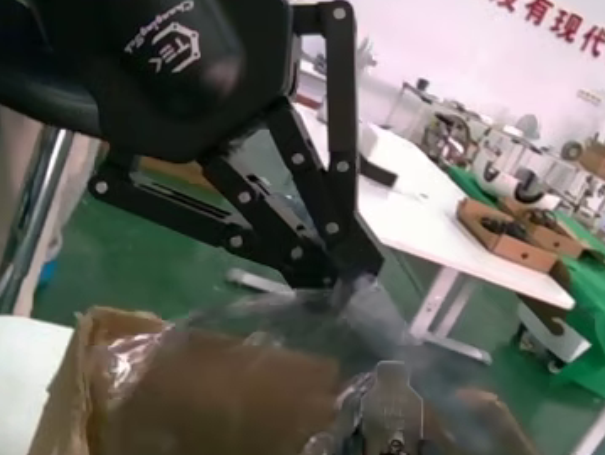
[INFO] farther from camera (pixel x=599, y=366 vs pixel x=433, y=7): pixel x=433, y=7
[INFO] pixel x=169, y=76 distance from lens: 0.22 metres
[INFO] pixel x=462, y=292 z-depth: 2.63 metres
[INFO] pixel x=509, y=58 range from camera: 6.57 metres
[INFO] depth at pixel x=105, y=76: 0.23 metres
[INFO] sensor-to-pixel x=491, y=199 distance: 2.15 metres
